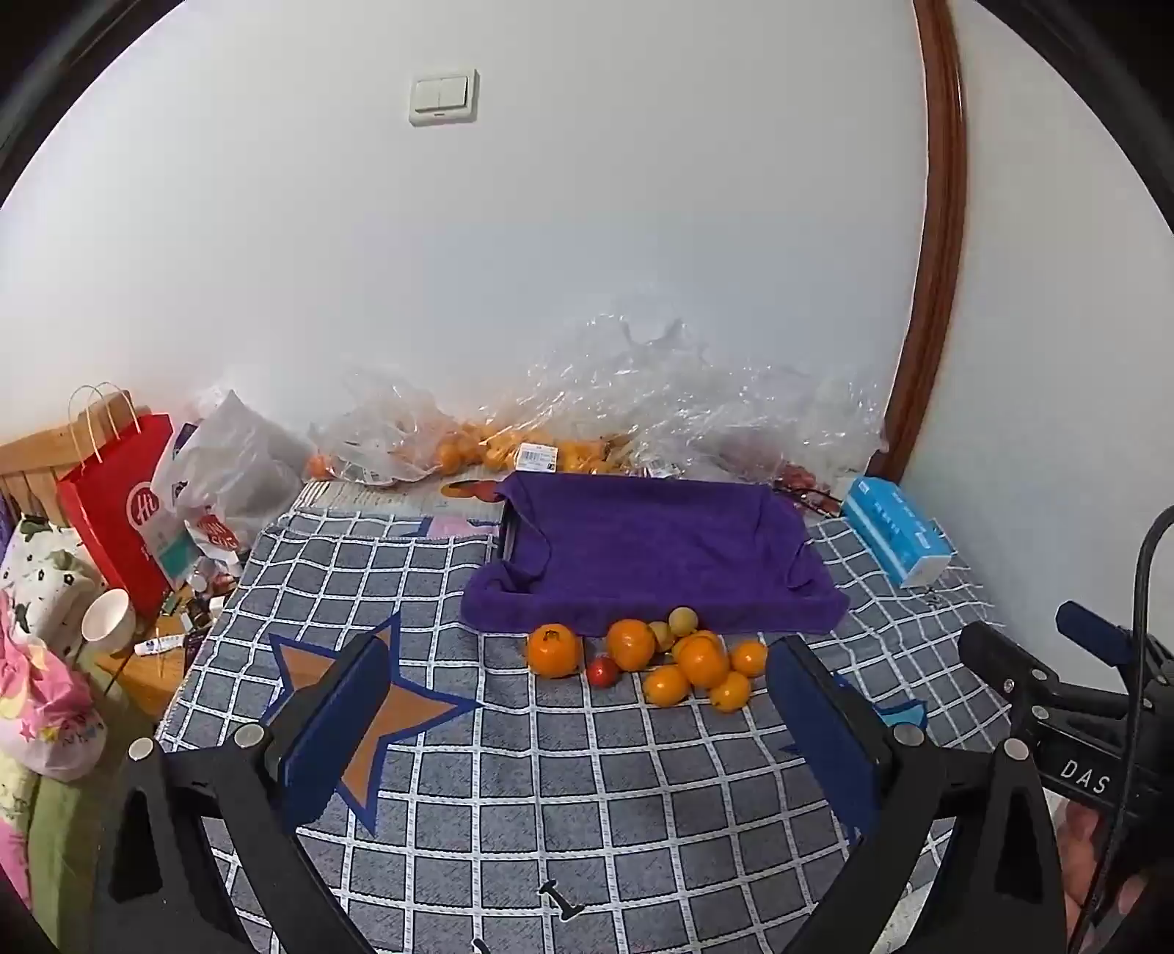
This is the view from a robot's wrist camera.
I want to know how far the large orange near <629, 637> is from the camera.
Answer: 34.0 cm
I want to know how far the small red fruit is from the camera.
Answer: 33.0 cm
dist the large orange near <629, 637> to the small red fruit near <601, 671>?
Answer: 3.4 cm
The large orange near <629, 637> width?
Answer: 3.7 cm
